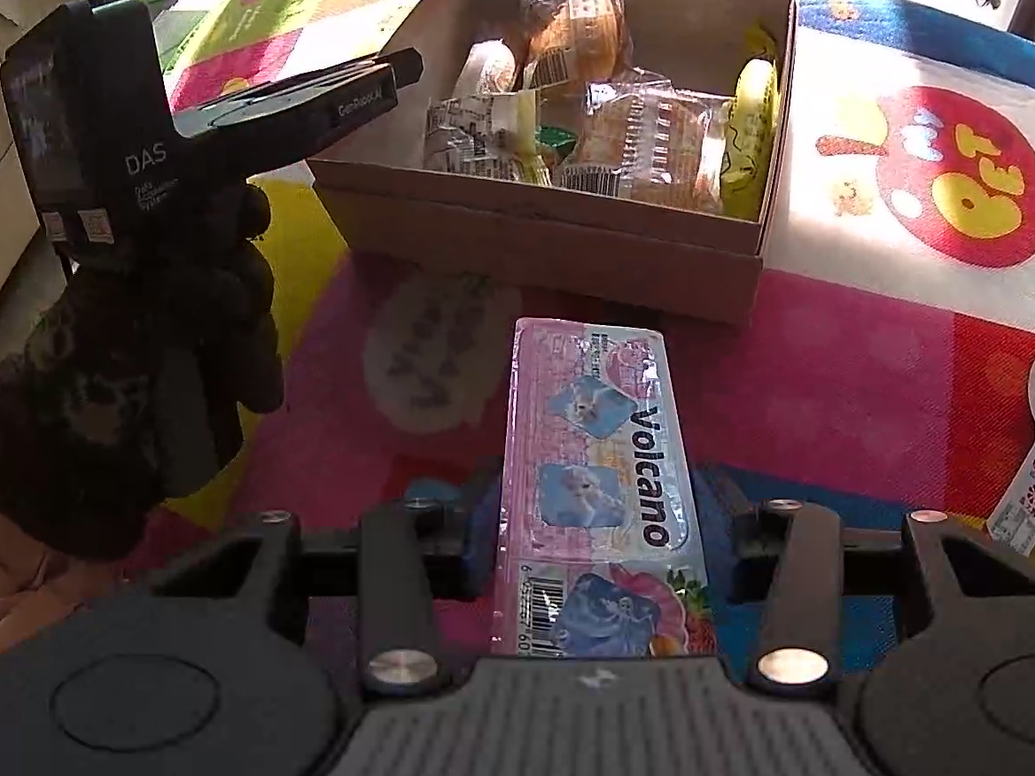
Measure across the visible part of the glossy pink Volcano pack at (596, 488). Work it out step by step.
Real size ≈ 3.5 cm
Edges: (502, 486), (690, 491)
Apparent size = √((690 − 502)² + (491 − 486)²) = 188 px
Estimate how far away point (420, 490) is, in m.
0.261
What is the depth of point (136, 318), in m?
0.192
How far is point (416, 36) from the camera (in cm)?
32.8
